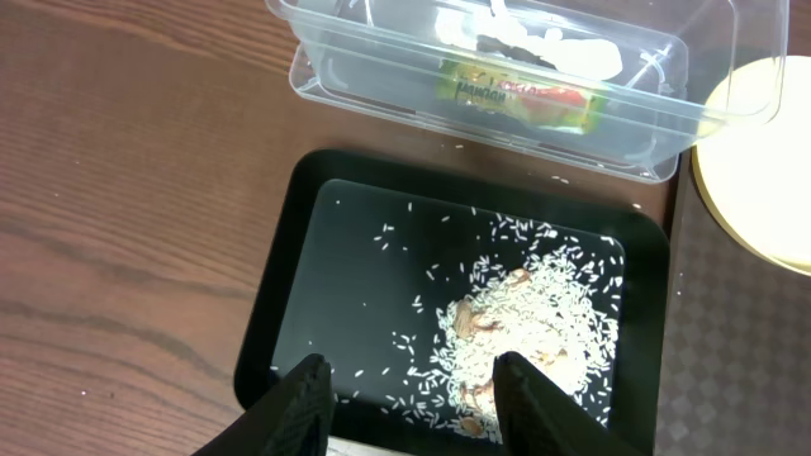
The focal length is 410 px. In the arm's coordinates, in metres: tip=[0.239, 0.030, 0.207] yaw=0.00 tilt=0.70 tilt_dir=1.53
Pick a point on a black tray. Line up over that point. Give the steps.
Black tray: at (347, 284)
Spot straight below the gripper: (396, 344)
Offset right in the picture ≈ -0.038 m
Offset up in the picture ≈ 0.044 m
Picture right, in the arm's axes = (cos(yaw), sin(yaw)) = (cos(0.00), sin(0.00)) = (1.000, 0.000)
Picture up, in the arm's axes = (-sin(yaw), cos(yaw)) = (0.000, 1.000)
Move = offset right * picture right + offset up * picture up = -0.038 * (1.000, 0.000) + 0.044 * (0.000, 1.000) = (-0.038, 0.044) m
Goal = tip + move = (0.239, 0.030) + (-0.038, 0.044) = (0.201, 0.074) m
Distance to move = sqrt((-0.038)^2 + 0.044^2) = 0.058 m
Lined up before the move (within 0.02 m)? 0.058 >= 0.02, so no
